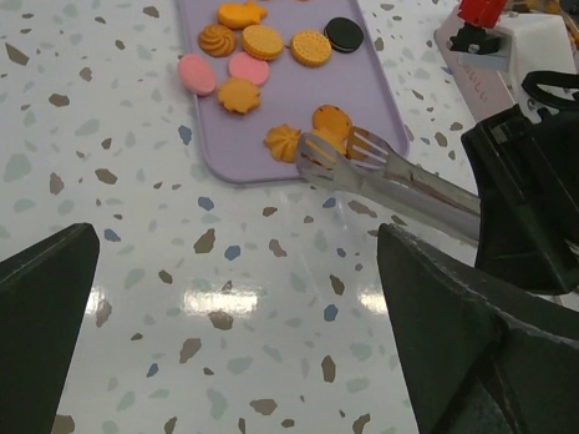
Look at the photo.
fingertip-to-lilac tray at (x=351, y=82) lateral offset (cm) ... 11 right
TCP approach distance the small orange cookie at (x=238, y=95) (cm) ... 29
fingers to the lilac tray forward along the tool axis (cm) ... 34
